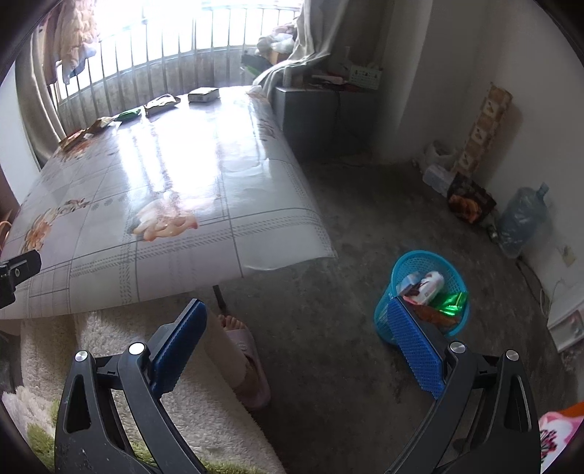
[request] does pixel (443,166) sit further than 0.77 metres away from the lens
Answer in JSON.
[reply] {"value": true}
[request] Quick one: how much further out is pixel (286,100) than pixel (178,236)? Use m. Answer in JSON.
[reply] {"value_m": 0.630}
[request] What is the distance between pixel (286,100) and pixel (178,236), measured point to point? Use m. Answer in JSON.
[reply] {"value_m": 0.871}
[request] How far off is pixel (443,166) from pixel (114,187)? Use m. Answer in JSON.
[reply] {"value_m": 1.583}
[request] How far is pixel (348,148) located from pixel (294,305)? Use m. Answer in JSON.
[reply] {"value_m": 0.948}
[request] For pixel (215,246) and pixel (114,187), whose distance to the camera is larger? Answer in JSON.
[reply] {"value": "pixel (114,187)"}
[request] How far from the camera would you say pixel (348,148) is? Use m. Answer in JSON.
[reply] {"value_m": 1.196}
[request] Depth reading at pixel (294,305)? Use m. Answer in JSON.
[reply] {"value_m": 0.675}
